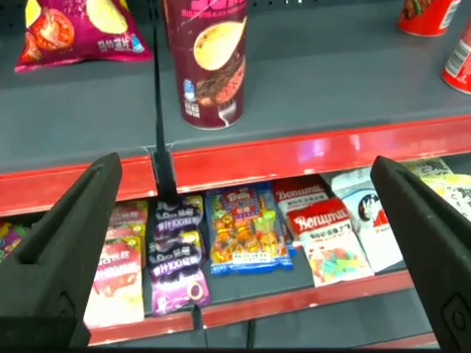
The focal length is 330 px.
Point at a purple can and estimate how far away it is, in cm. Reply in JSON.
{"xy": [206, 20], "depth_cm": 24.6}
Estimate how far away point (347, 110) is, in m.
0.34
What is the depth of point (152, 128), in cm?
32.6
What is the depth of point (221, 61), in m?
0.27
